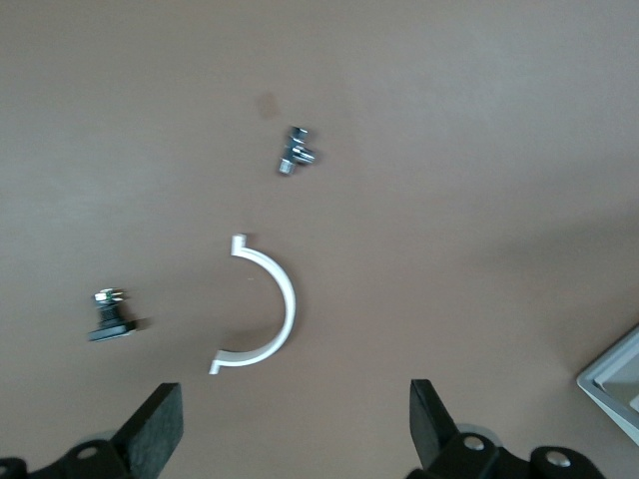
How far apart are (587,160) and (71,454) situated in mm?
580

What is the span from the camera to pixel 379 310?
520 mm

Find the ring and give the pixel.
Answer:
(289, 300)

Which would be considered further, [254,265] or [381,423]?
[381,423]

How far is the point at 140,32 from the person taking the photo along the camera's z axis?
459 mm

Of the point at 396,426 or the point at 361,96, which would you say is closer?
the point at 361,96

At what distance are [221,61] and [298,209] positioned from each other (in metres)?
0.20

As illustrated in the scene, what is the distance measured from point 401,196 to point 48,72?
18.08 inches

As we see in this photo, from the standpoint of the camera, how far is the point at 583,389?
51.6cm

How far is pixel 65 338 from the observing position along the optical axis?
0.52 meters

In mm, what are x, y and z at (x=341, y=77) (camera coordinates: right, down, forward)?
(23, -203, 469)

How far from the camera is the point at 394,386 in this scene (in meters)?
0.54

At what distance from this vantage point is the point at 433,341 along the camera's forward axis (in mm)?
527

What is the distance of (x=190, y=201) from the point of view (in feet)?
1.62

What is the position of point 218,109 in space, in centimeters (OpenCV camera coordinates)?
(-12.8, -16.6, 47.4)

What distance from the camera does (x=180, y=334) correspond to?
52.3cm

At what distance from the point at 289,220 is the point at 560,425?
48.5cm

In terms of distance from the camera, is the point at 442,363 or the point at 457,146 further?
the point at 442,363
